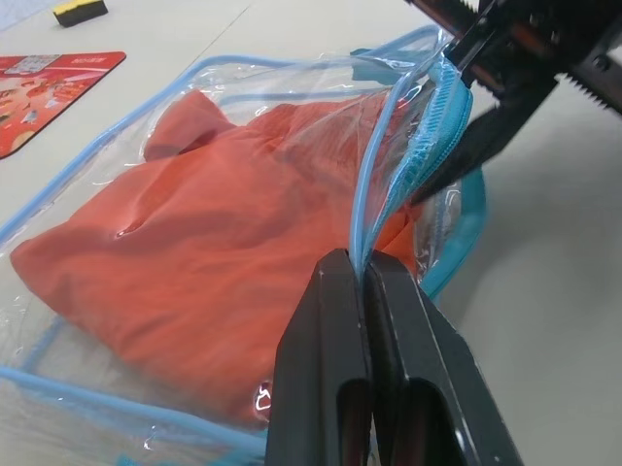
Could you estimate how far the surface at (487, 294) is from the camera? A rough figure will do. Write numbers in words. sixteen centimetres
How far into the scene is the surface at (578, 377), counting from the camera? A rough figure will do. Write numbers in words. fourteen centimetres
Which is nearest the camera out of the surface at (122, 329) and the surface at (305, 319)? the surface at (305, 319)
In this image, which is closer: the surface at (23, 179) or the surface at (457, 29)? the surface at (457, 29)
